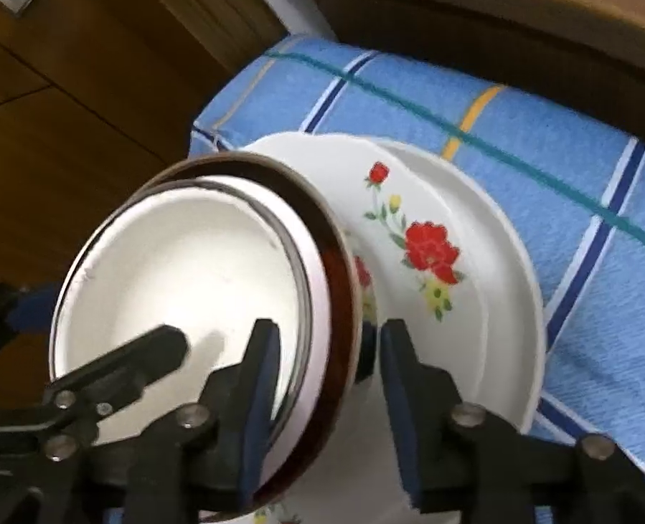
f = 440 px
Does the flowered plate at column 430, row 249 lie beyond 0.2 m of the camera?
nope
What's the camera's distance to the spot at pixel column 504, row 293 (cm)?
~16.3 cm
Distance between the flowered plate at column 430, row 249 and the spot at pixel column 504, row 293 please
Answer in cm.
~3.9 cm
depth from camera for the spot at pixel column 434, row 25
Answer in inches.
~9.1 in
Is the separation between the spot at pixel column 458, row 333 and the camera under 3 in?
nope
